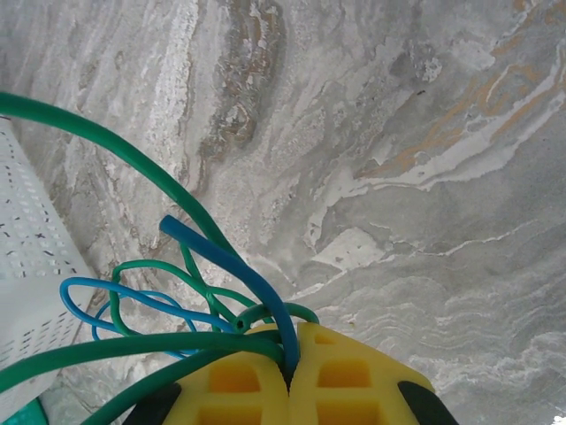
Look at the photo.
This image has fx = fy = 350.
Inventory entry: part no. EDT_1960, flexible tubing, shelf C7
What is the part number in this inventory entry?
EDT_1960

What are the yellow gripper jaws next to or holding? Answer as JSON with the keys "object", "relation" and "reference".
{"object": "green and blue tubes", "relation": "between", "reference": "yellow gripper jaws"}

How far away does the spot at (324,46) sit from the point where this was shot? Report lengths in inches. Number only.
6.6

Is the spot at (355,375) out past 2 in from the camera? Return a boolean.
true

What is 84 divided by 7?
12

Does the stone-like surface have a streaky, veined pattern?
Yes, the surface has a streaky, veined pattern.

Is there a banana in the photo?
No, there is no banana in the photo.

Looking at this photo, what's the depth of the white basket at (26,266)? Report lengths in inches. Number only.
10.6

